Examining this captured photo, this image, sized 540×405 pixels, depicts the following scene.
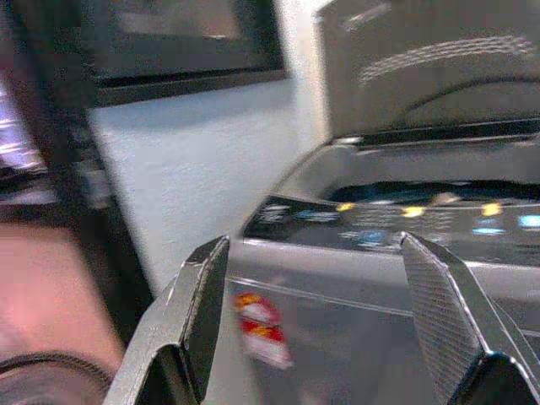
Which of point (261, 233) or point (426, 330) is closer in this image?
point (426, 330)

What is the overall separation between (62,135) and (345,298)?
0.423 metres

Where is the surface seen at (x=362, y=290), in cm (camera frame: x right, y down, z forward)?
(9.5, 9.2, 36.1)

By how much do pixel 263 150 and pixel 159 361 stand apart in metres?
0.791

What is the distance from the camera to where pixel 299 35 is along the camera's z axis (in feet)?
2.643

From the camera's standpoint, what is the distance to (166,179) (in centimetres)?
59.4

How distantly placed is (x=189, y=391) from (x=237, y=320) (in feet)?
1.441

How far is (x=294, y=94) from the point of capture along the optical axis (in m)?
0.891

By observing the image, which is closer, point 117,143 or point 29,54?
point 29,54

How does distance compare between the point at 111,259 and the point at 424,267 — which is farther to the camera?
the point at 111,259

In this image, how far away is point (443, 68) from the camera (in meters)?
0.582

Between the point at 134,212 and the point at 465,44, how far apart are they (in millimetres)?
596

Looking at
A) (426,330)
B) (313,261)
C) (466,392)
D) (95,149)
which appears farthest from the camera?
(95,149)

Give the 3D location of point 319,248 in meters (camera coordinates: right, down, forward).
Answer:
(0.053, 0.052, 0.391)

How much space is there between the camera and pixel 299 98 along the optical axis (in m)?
0.888

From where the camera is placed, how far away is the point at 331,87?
71.7 centimetres

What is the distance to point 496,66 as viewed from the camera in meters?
0.544

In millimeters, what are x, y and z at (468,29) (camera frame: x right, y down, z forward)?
(314, -277, 545)

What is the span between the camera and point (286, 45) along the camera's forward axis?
81.5 centimetres

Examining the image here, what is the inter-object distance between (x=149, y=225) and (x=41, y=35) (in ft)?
0.972

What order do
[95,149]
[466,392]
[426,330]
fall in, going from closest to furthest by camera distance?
[466,392] → [426,330] → [95,149]

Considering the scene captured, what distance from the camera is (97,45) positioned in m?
0.473

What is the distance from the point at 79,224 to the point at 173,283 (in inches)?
20.01
